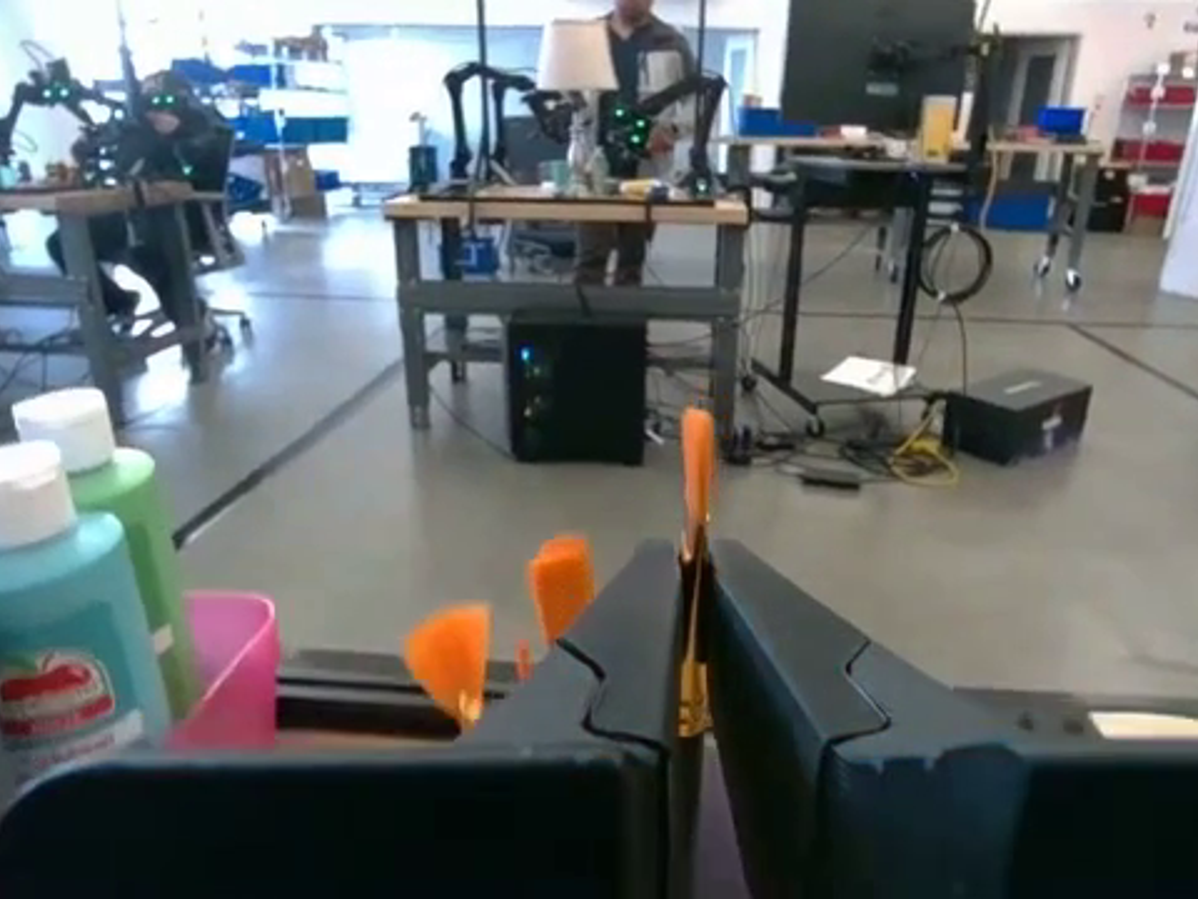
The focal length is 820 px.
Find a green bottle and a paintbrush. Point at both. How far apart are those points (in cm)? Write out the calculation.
Green bottle: pixel (66, 415), depth ≈ 27.6 cm
Paintbrush: pixel (448, 640), depth ≈ 15.9 cm
Offset across the image ≈ 16.5 cm
Depth offset = 27.6 − 15.9 = 11.7 cm
Straight-line distance = √(offset across the image² + depth offset²) = √(16.5² + 11.7²) = 20.2 cm
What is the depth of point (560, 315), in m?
2.655
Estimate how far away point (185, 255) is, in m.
3.446
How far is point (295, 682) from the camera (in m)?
0.375
